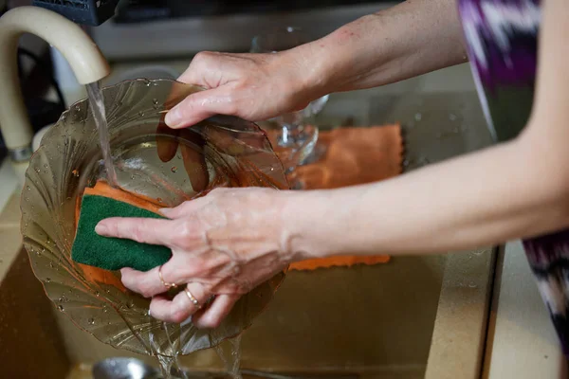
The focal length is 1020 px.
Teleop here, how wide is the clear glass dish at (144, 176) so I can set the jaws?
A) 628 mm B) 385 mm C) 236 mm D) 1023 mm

C)

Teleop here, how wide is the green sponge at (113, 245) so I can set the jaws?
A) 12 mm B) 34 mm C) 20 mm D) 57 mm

D)

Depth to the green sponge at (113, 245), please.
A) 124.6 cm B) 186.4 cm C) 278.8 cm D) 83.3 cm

D)

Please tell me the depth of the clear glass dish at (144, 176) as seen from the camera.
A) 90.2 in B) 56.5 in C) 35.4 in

C)

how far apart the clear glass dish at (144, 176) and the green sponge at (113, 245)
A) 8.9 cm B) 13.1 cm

A)

